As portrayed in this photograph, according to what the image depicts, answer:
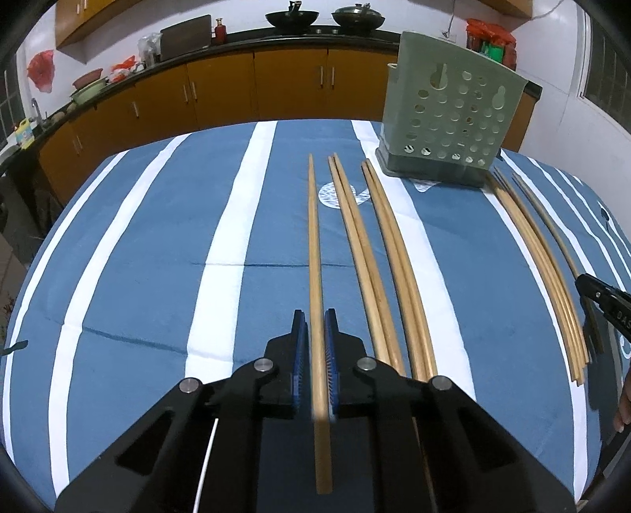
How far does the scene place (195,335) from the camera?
0.404 ft

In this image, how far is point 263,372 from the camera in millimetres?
73

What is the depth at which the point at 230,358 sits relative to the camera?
11.6 cm

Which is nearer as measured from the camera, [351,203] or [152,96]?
[351,203]

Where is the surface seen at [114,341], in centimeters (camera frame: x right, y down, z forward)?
(-13.2, 5.7, 11.3)

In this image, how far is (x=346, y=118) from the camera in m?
1.24

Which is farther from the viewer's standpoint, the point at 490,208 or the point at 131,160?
the point at 131,160

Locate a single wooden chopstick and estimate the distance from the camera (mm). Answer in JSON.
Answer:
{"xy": [313, 236], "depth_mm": 168}

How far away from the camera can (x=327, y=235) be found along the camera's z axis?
0.563 feet

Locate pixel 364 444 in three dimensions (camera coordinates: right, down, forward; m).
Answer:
(0.024, 0.090, 0.089)

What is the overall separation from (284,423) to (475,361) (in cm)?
11.3

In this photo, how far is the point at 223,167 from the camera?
9.01 inches

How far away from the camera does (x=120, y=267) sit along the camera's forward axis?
0.15 m

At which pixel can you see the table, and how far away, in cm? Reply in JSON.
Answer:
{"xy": [138, 257], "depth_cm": 15.7}

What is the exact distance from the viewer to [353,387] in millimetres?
69

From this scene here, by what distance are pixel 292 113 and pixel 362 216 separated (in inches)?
50.50

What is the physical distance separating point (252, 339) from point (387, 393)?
3.27 inches

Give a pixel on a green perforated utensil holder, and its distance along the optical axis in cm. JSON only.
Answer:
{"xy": [453, 118], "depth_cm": 16.7}

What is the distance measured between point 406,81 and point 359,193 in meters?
0.11

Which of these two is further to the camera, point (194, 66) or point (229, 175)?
point (194, 66)
